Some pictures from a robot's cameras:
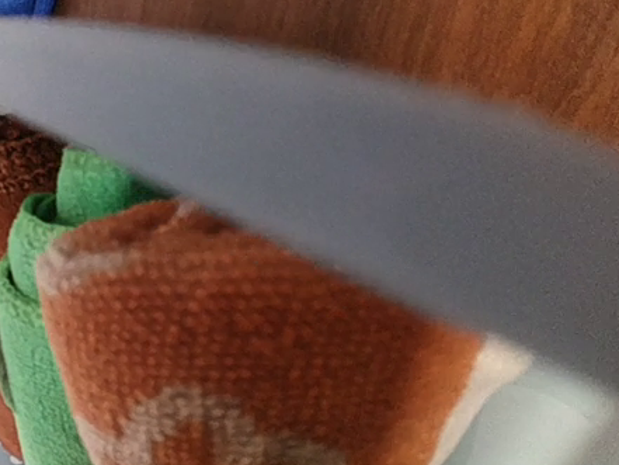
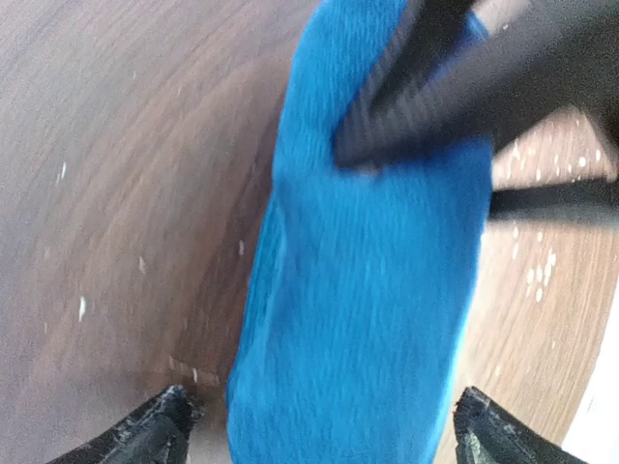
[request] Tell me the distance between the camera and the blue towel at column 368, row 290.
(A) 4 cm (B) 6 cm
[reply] B
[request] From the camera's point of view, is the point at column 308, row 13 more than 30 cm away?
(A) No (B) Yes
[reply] A
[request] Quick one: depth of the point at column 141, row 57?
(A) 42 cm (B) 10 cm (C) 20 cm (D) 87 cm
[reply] B
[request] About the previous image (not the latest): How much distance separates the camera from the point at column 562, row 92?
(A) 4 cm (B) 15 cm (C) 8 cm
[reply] C
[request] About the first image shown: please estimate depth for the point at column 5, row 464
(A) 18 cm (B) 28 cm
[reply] A
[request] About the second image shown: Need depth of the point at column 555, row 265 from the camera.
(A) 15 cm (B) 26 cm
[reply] A
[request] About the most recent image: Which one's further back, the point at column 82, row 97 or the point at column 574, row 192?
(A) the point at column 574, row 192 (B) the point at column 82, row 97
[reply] B
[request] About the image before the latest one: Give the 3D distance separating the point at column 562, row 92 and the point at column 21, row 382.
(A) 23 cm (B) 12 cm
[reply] B
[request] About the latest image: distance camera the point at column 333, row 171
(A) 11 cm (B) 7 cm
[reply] B
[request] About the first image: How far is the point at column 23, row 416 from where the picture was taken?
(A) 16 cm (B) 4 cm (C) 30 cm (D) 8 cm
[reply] D
